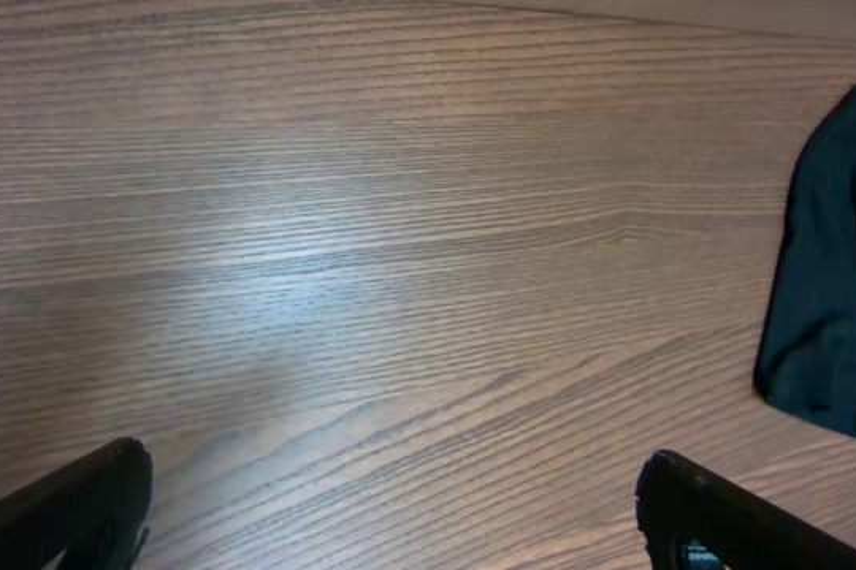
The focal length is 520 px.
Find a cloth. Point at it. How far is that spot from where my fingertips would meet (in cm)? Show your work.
Where the fingertips would meet: at (392, 468), depth: about 9.5 cm
Cloth: at (831, 347), depth: about 45.7 cm
Ahead = object depth - fingertip depth = 45.7 - 9.5 = 36.2 cm
Right of the fingertips: about 39.0 cm
Down from the fingertips: about 2.1 cm
Straight-line distance = sqrt(ahead^2 + right^2 + down^2) = sqrt(36.2^2 + 39.0^2 + 2.1^2) = 53.3 cm
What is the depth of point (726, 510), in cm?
7.2
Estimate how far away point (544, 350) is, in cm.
36.1
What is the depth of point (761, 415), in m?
0.435
